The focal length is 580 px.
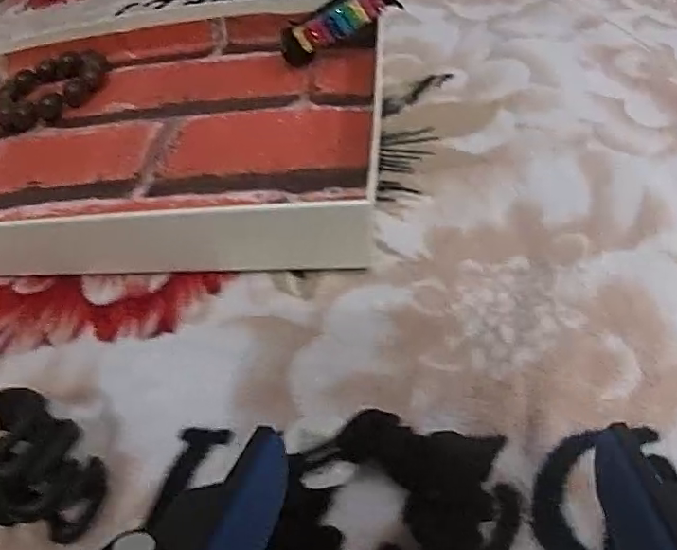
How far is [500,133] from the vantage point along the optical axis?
291 millimetres

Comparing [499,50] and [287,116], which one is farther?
[499,50]

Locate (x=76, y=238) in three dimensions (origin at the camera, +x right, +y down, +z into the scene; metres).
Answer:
(-0.113, -0.015, 0.232)

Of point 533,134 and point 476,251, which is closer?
point 476,251

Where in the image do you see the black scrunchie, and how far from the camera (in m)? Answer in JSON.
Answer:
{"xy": [408, 528], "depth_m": 0.158}

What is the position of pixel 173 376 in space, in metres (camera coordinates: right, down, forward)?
(-0.062, 0.037, 0.209)

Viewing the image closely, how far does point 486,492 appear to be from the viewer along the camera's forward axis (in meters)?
0.16

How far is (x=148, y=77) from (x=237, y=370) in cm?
26.2

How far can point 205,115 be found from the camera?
0.33 metres

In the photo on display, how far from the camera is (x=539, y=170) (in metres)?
0.26

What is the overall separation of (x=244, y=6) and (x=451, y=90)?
171mm

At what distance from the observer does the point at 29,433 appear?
14.6 centimetres

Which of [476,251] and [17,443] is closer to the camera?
[17,443]

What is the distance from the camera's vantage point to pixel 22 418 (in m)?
0.15

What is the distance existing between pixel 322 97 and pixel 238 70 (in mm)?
74

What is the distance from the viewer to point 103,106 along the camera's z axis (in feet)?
1.17

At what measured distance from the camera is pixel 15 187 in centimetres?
30.4

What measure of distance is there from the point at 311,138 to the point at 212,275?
4.01 inches
